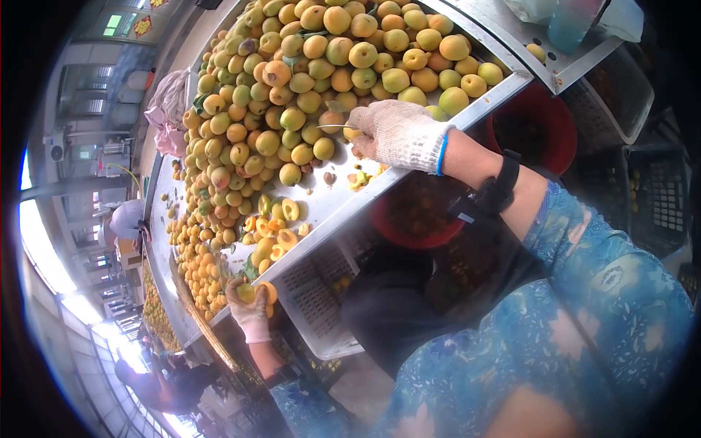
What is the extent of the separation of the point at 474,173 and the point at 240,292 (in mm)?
461

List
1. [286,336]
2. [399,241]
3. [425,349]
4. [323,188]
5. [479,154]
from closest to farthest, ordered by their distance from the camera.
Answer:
[479,154] < [425,349] < [323,188] < [399,241] < [286,336]

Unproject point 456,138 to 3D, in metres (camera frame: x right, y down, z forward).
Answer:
(0.095, -0.081, 0.214)

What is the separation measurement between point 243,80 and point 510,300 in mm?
594

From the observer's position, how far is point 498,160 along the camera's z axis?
0.203 m

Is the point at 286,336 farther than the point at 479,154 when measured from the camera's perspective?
Yes

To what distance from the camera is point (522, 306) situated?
200 mm

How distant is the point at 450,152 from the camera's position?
0.691 feet

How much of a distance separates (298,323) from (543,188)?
777mm

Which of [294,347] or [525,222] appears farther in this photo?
[294,347]

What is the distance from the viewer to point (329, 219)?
1.264 feet

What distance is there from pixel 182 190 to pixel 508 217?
3.725 ft

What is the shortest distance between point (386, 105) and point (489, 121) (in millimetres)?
346

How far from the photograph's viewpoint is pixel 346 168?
0.413 m

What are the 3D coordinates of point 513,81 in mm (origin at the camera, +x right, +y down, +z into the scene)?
(217, -198, 236)

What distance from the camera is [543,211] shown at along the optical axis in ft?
0.601

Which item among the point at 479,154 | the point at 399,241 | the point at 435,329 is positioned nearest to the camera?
the point at 479,154

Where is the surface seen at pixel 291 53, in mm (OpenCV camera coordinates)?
(-124, -273, 293)

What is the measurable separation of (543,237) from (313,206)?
40.4 cm

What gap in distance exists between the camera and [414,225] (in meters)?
0.616

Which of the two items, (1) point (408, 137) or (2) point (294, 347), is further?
(2) point (294, 347)

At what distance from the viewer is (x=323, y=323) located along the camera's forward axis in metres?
0.781

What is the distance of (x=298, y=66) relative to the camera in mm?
316
